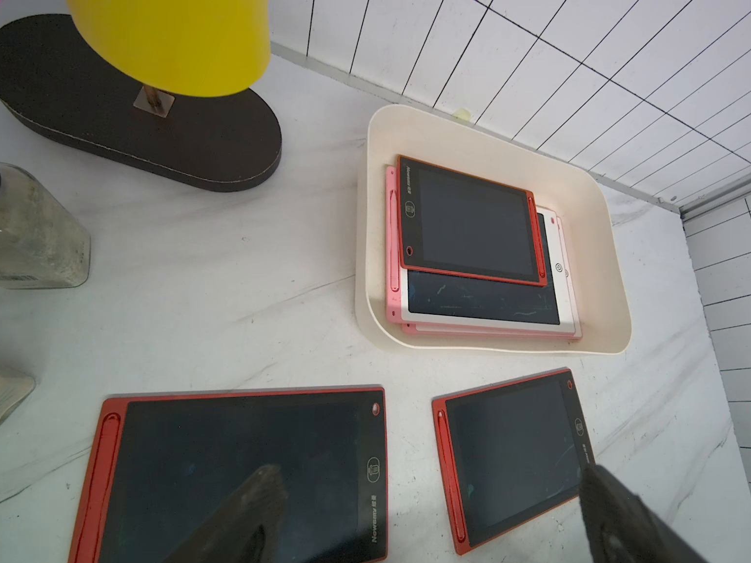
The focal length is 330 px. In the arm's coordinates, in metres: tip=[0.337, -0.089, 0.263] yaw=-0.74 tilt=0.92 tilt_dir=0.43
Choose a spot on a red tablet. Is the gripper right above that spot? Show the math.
Red tablet: at (510, 430)
Spot straight below the gripper: (301, 440)
Gap right in the picture ≈ 0.237 m
Gap up in the picture ≈ 0.005 m
Picture right, in the arm's axes = (cos(yaw), sin(yaw)) = (cos(-0.74), sin(-0.74)) = (0.738, -0.674)
Picture up, in the arm's axes = (-sin(yaw), cos(yaw)) = (0.674, 0.738)
Move = gap right × picture right + gap up × picture up = 0.237 × (0.738, -0.674) + 0.005 × (0.674, 0.738) = (0.178, -0.156) m
Goal = tip + move = (0.337, -0.089) + (0.178, -0.156) = (0.515, -0.245) m
Length of the move = √(0.178² + (-0.156)²) = 0.237 m
Lined up (within 0.02 m)? 0.237 ≥ 0.02, so no
